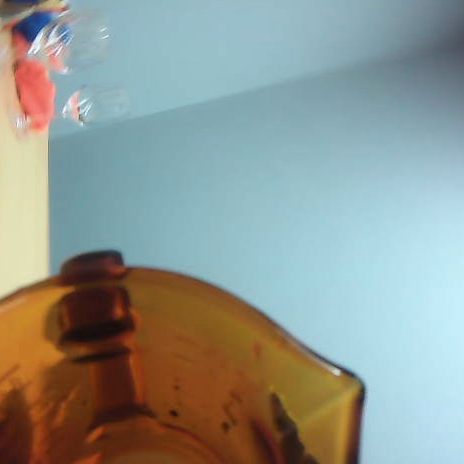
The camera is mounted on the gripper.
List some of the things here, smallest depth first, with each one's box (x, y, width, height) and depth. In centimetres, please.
clear drinking glass: [28, 12, 82, 62]; 74.5 cm
clear drinking glass: [62, 85, 68, 41]; 81.9 cm
red cloth: [15, 59, 40, 72]; 86.9 cm

